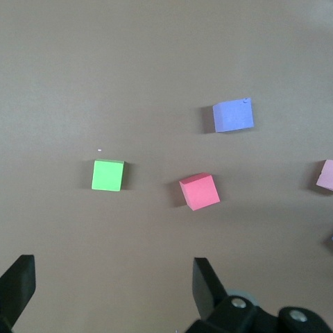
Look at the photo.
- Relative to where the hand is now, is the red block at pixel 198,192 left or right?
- right
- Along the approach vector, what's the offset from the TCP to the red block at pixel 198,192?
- 0.397 m
